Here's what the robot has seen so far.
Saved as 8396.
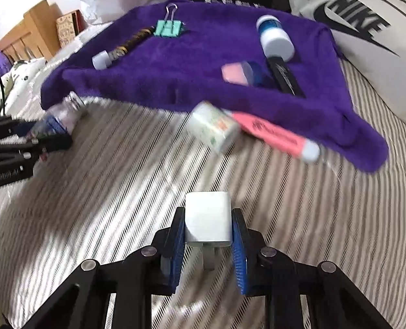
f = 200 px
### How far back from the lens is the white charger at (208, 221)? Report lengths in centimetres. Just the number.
9.9

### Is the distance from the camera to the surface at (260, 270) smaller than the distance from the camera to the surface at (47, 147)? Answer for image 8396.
Yes.

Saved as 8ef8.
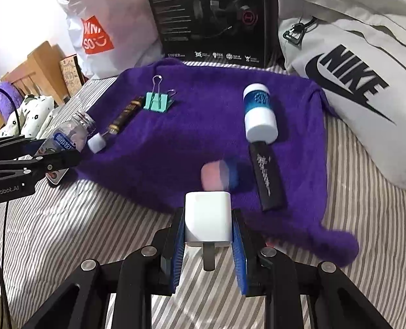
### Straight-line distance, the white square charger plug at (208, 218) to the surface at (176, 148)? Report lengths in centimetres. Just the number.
15.5

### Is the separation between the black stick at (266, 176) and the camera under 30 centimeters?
Yes.

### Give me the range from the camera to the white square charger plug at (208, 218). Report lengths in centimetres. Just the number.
9.9

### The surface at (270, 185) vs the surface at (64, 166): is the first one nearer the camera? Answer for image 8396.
Yes.

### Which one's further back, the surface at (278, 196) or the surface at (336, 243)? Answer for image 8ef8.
surface at (278, 196)

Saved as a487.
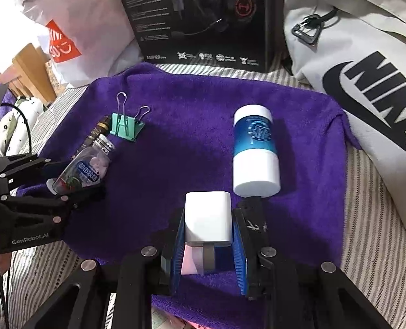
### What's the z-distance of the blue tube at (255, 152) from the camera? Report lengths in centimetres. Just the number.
14.2

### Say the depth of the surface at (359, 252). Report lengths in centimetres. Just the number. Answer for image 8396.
10.7

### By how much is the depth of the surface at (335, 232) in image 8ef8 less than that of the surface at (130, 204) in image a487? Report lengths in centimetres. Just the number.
5.3

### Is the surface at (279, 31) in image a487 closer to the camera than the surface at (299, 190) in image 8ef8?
No.

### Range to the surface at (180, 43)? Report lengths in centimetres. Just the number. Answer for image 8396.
23.4

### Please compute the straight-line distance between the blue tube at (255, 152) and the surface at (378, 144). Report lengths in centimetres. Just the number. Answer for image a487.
11.4

